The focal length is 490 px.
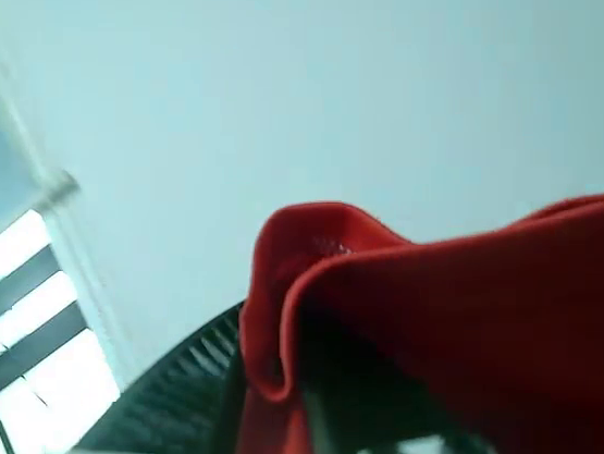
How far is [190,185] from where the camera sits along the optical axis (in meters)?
0.591

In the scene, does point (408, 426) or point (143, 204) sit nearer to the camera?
point (408, 426)

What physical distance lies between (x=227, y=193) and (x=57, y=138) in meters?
0.260

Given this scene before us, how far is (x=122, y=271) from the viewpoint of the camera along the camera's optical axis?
63.0 cm

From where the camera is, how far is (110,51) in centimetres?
61.1

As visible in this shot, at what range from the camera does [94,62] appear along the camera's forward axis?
0.621 meters

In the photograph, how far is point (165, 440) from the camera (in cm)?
8.2

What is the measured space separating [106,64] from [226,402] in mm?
616

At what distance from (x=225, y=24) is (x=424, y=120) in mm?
251

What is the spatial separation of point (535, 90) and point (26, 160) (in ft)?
2.065

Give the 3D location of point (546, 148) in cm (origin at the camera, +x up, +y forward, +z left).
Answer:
(7.4, 46.1, -23.0)

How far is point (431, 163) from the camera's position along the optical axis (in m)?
0.495

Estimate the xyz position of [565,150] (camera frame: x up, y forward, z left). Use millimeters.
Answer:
(71, 456, -245)

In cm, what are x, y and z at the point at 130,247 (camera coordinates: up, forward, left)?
(-2.6, 62.7, 21.8)

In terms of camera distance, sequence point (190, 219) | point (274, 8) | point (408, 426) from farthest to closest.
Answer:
1. point (190, 219)
2. point (274, 8)
3. point (408, 426)

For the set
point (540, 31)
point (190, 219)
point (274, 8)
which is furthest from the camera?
point (190, 219)

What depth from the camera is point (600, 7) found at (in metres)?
0.436

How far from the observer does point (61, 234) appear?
2.161 ft

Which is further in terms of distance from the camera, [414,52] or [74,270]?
[74,270]

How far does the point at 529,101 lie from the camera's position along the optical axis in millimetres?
462

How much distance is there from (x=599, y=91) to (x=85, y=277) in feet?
2.013

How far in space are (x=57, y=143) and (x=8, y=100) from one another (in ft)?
0.339

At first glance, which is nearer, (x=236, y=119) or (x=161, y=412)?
(x=161, y=412)
